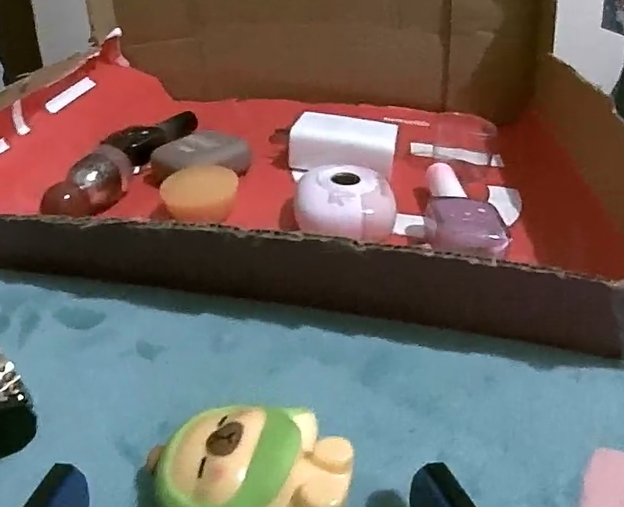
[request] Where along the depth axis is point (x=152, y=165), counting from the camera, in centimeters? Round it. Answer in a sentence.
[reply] From where the picture was taken, point (x=152, y=165) is about 26 centimetres away.
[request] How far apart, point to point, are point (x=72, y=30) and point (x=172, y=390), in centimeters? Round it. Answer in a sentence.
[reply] The segment joining point (x=72, y=30) and point (x=172, y=390) has a length of 163 centimetres.
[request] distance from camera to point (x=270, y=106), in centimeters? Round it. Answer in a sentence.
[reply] The camera sees point (x=270, y=106) at a depth of 38 centimetres.
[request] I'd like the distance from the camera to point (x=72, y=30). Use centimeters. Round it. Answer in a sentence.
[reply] Measured from the camera, point (x=72, y=30) is 135 centimetres away.
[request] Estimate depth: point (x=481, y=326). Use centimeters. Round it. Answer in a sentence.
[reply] The depth at point (x=481, y=326) is 17 centimetres.
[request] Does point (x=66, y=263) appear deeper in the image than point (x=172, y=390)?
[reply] yep
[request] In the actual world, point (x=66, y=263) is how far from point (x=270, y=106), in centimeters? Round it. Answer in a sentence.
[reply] Taking depth into account, point (x=66, y=263) and point (x=270, y=106) are 24 centimetres apart.
